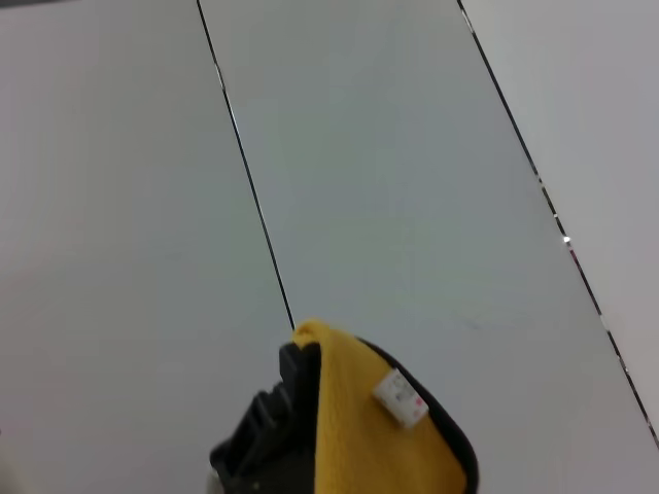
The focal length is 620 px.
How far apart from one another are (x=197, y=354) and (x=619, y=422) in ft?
1.737

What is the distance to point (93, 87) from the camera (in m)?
0.876

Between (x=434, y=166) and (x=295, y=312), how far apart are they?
0.943ft

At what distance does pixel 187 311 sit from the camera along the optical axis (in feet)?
2.565

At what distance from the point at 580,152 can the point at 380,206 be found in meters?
0.261

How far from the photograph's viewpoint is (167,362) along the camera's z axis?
75.9cm

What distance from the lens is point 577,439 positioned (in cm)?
77.3

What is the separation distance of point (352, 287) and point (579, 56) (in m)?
0.391

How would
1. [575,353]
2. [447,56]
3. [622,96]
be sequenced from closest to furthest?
[622,96] < [575,353] < [447,56]

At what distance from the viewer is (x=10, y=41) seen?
2.900ft

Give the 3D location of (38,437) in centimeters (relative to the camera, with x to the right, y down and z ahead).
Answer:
(-33.8, 21.5, 71.6)

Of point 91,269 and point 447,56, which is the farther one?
point 447,56

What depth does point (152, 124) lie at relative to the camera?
34.20 inches

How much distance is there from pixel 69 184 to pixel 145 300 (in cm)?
19.0

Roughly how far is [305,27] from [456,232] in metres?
0.391

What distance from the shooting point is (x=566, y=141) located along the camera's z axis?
0.806 meters

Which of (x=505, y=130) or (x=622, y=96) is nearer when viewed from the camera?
(x=622, y=96)

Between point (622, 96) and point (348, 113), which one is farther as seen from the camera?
point (348, 113)

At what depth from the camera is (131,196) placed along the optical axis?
0.829 metres

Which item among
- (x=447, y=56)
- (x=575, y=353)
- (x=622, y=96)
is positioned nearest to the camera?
(x=622, y=96)

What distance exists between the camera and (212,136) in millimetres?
872

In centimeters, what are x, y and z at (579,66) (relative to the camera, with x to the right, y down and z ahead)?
(28.9, -21.7, 74.9)

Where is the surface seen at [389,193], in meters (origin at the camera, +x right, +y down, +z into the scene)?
(0.074, -0.076, 0.858)
